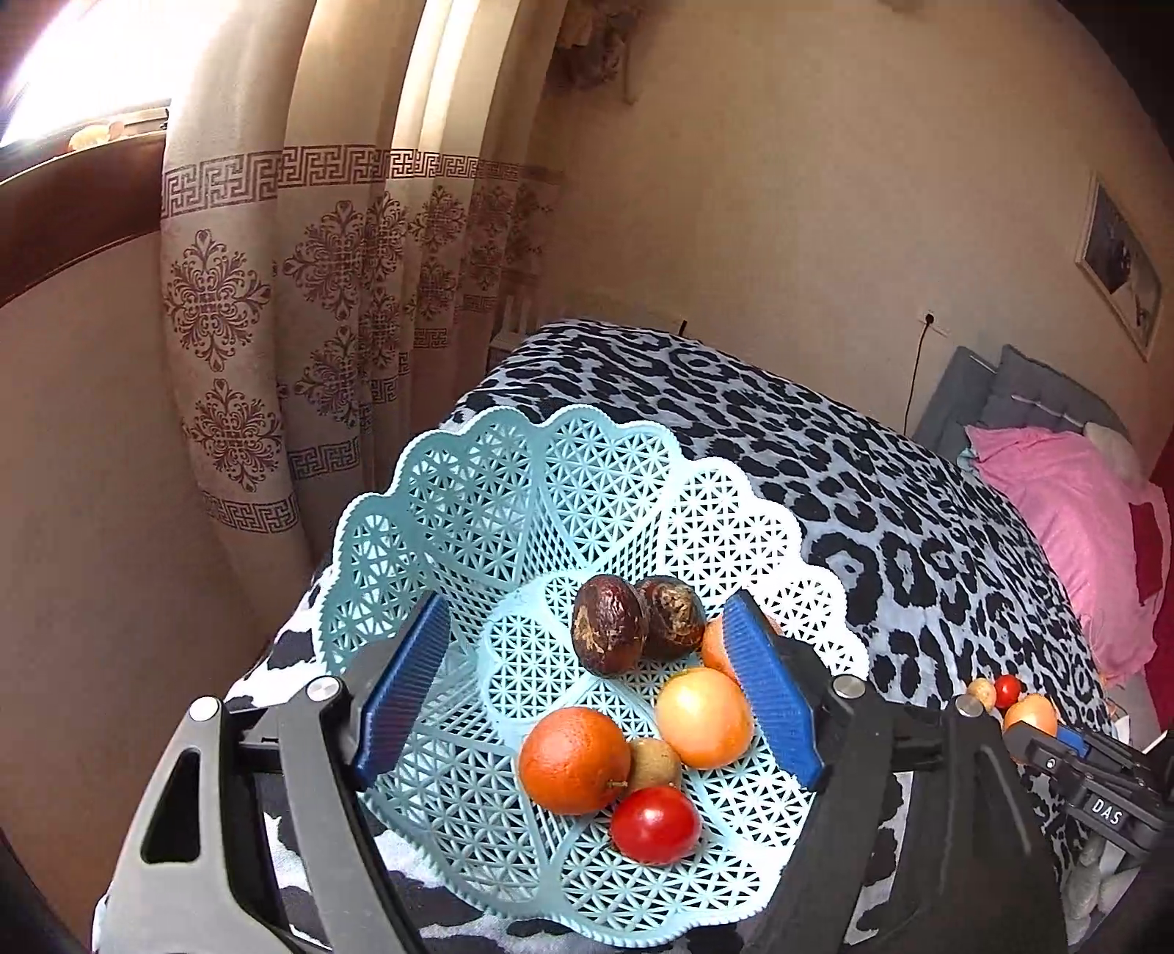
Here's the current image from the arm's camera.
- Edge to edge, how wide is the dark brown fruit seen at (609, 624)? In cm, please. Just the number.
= 2.9
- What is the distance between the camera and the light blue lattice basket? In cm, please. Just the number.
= 20.3
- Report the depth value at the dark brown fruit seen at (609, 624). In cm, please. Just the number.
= 16.1
